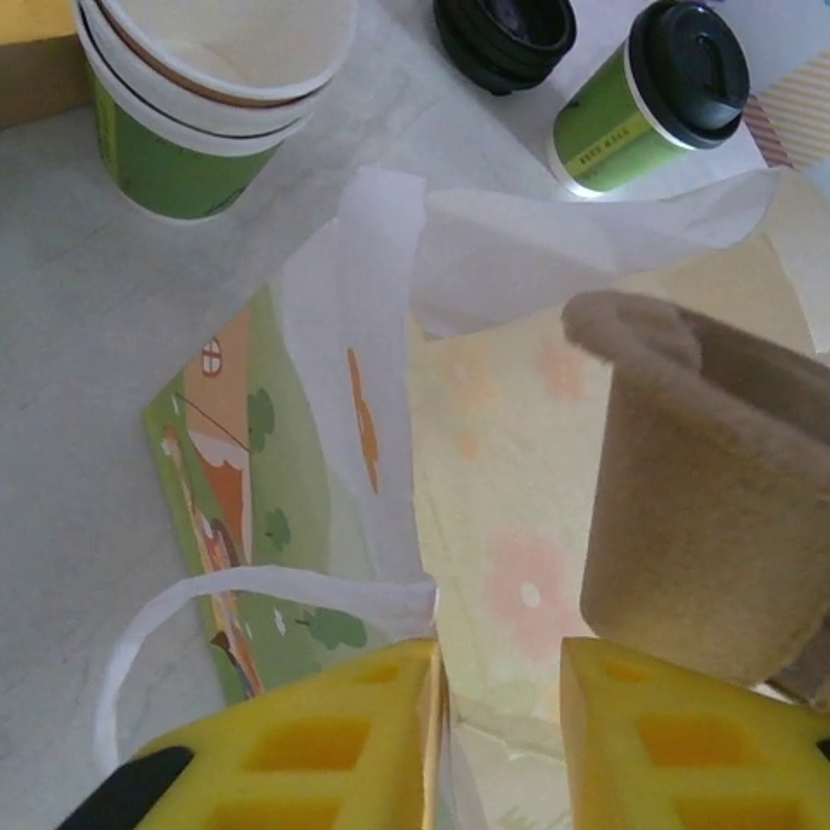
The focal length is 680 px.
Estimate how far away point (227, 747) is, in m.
0.063
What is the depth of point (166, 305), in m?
0.327
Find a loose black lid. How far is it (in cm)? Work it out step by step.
Position in the image: (505, 31)
Edges: (445, 48), (569, 48)
Apparent size = 569 - 445 = 124 px
Actual size ≈ 8.0 cm
Depth = focal length * actual size / apparent size = 680 * 8.0 / 124 = 43.9 cm
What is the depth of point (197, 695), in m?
0.308
